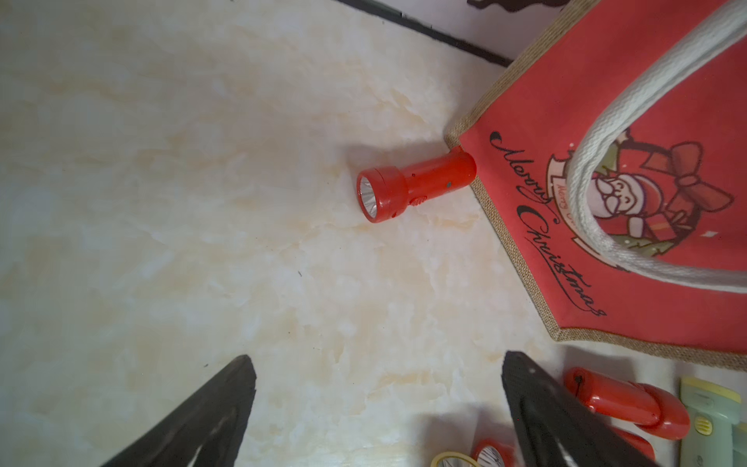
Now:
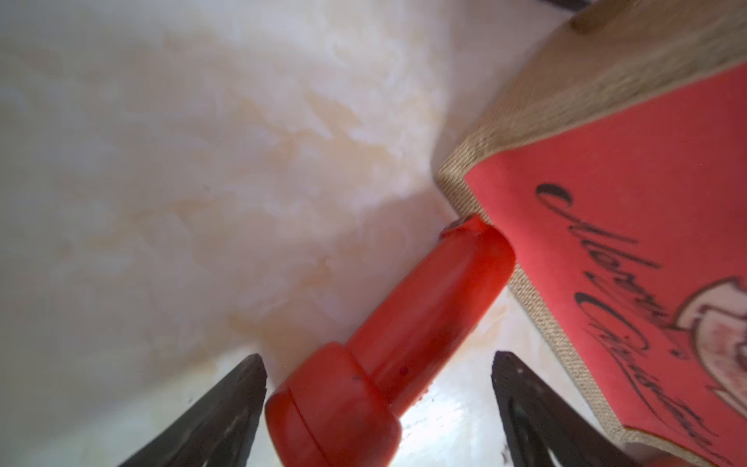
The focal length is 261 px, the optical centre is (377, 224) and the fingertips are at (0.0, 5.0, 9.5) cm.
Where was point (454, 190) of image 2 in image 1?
[452, 143]
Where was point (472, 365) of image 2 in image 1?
[453, 236]
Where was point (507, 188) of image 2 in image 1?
[479, 143]
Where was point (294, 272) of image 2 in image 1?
[374, 153]
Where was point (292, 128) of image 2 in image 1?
[383, 99]
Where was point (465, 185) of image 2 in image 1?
[458, 141]
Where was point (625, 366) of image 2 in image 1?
[548, 259]
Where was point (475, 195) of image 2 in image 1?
[463, 147]
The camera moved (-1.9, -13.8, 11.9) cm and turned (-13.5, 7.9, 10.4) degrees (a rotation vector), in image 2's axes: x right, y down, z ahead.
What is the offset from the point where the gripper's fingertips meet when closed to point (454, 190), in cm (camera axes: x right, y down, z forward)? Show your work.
Same point in image 1: (452, 143)
Lens distortion: small, but non-square pixels can throw off triangulation
Depth ≈ 14.2 cm
Right of the camera ≈ 4.2 cm
Down from the camera ≈ -1.7 cm
Offset = (right, down, depth) - fingertips = (4.2, -1.7, 14.2) - (0.0, 5.0, 9.5) = (4.2, -6.7, 4.7) cm
Between the fingers? no
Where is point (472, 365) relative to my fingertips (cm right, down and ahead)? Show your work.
Same point in image 1: (453, 236)
Lens distortion: small
Corrected for the turn = (453, 236) rotated by (13.5, -7.9, -10.4) degrees = (412, 164)
Parallax in y = 164 - 365 = -201 px
Pixels from centre = 164 - 224 = -60 px
Depth = (focal length * move down - pixels from centre * move ahead) / parallax = (261 * (-13.8) - (-60) * 11.9) / (-201) = (-3601.8 - (-714)) / (-201) = -2887.8 / (-201) = 14.4 cm
Right of the camera ≈ 5.3 cm
Down from the camera ≈ 7.3 cm
Offset = (right, down, depth) - fingertips = (5.3, 7.3, 14.4) - (0.0, 5.0, 9.5) = (5.3, 2.3, 4.9) cm
Between the fingers? no
